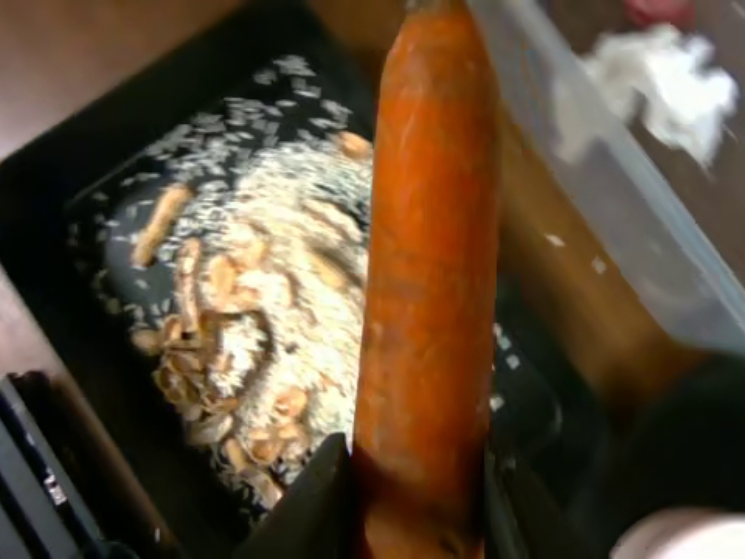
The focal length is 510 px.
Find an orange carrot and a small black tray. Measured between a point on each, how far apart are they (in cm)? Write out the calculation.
Orange carrot: pixel (430, 233), depth ≈ 8.1 cm
Small black tray: pixel (33, 218), depth ≈ 26.1 cm
Difference across the image ≈ 20.7 cm
Depth difference = 26.1 - 8.1 = 18.0 cm
Distance = √(difference across the image² + depth difference²) = √(20.7² + 18.0²) = 27.4 cm
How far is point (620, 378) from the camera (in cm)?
26.6
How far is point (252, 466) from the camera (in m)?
0.253
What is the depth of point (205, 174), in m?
0.271
